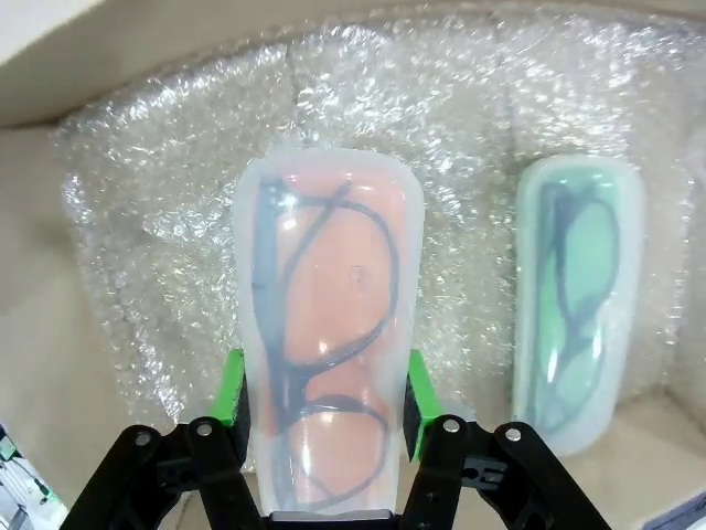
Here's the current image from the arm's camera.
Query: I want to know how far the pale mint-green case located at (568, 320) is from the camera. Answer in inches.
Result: Estimated at 7 inches.
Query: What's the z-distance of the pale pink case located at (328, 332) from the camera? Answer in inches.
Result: I'd say 5 inches.
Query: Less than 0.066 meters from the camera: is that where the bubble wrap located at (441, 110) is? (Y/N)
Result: N.
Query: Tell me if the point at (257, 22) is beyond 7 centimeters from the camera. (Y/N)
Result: Y.
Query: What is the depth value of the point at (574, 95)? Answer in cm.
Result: It's 16 centimeters away.
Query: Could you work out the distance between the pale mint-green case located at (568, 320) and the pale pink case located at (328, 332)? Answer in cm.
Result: My estimate is 11 centimeters.
